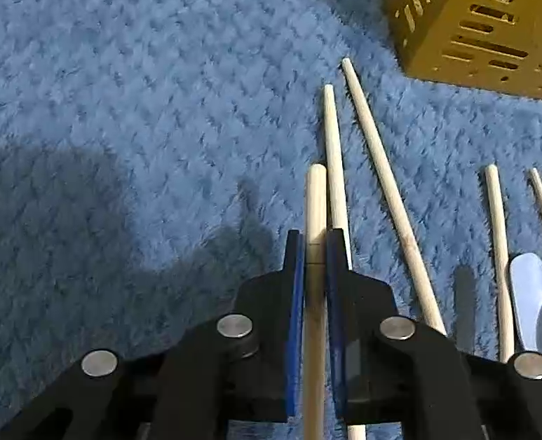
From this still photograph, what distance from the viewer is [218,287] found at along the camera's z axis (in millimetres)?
156

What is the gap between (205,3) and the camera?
206 millimetres

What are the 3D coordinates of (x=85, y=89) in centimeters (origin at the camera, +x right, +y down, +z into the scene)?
(-8.6, -5.5, 17.8)

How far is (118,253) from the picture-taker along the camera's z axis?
0.15 m

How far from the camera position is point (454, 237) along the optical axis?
0.18 m

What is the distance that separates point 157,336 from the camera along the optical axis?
147 mm

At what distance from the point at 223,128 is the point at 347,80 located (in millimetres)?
66

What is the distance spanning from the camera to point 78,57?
0.601ft

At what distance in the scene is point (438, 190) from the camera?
18.4cm

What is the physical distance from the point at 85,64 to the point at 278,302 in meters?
0.16

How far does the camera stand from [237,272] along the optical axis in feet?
0.52

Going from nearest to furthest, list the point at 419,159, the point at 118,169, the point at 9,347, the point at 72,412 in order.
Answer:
the point at 72,412 → the point at 9,347 → the point at 118,169 → the point at 419,159

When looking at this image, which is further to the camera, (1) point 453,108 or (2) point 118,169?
(1) point 453,108

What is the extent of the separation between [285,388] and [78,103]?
0.521ft

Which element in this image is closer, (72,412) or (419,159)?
(72,412)

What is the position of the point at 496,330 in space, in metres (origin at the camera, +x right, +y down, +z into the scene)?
(0.093, 0.051, 0.162)

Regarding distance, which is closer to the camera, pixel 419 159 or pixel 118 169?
pixel 118 169

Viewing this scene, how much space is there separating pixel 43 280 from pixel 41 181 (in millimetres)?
41

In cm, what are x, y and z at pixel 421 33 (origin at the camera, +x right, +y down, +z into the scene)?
(7.3, -8.9, 18.6)

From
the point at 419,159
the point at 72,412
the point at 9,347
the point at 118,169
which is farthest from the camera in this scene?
the point at 419,159

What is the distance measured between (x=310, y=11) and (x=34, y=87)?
0.15 m

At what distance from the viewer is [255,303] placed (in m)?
0.09

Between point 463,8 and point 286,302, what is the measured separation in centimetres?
15.8
